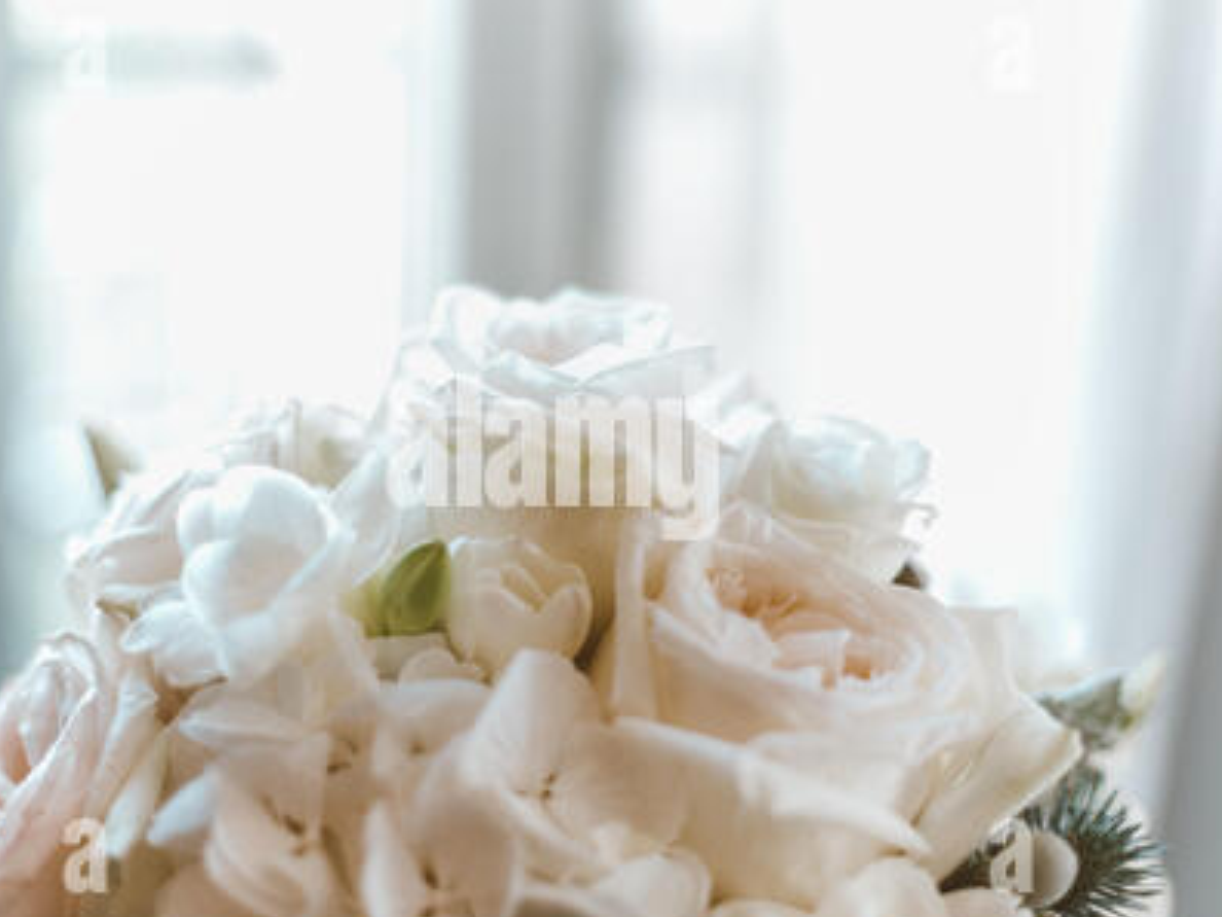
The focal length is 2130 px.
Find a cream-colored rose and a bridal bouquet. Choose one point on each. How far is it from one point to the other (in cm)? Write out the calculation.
Cream-colored rose: at (816, 708), depth ≈ 39.4 cm
Bridal bouquet: at (526, 680), depth ≈ 40.3 cm
Gap in the image plane ≈ 5.4 cm
Depth gap = 40.3 − 39.4 = 0.9 cm
Total distance = √(gap in the image plane² + depth gap²) = √(5.4² + 0.9²) = 5.5 cm
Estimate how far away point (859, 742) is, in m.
0.395
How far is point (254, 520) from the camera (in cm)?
39.9
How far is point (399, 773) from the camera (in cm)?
39.6
